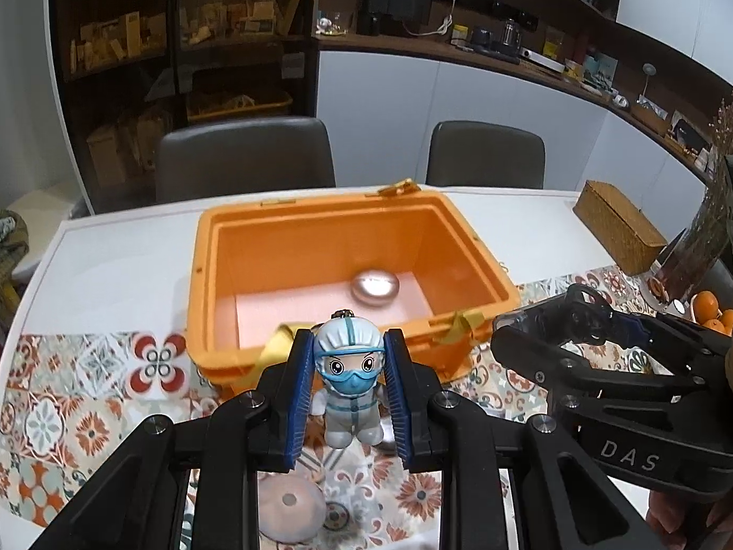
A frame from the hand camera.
With the gripper camera view in mind, would the shiny metal ball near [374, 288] be wider than 0.026 meters?
a) No b) Yes
Answer:
b)
Relative to the toy figurine, is the shiny metal ball farther from or closer to the camera?
a) farther b) closer
Answer:
a)
Does moving the orange bin near [271, 263] to where the toy figurine is mean moving it farther from the camera or closer to the camera?
a) closer b) farther
Answer:
a)
